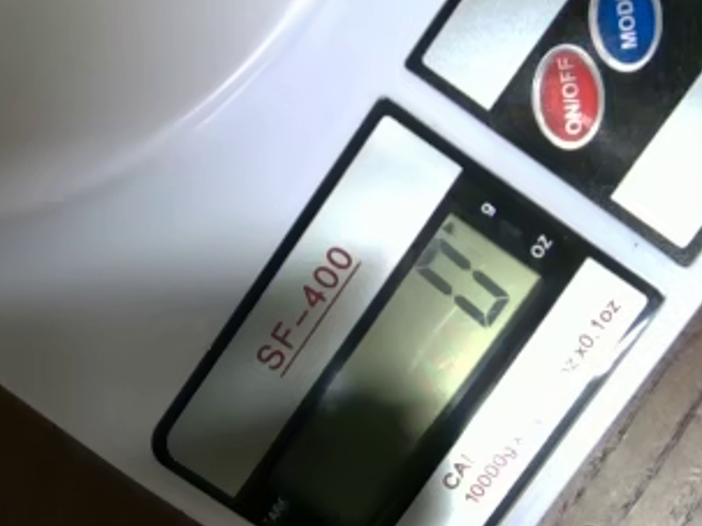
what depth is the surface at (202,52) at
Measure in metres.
0.108 m
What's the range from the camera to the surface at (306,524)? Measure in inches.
4.8 in
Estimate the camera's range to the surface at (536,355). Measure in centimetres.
12.7 cm
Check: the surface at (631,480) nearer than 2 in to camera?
No
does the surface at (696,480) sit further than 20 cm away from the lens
No
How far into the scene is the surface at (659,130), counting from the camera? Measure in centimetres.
12.9 cm
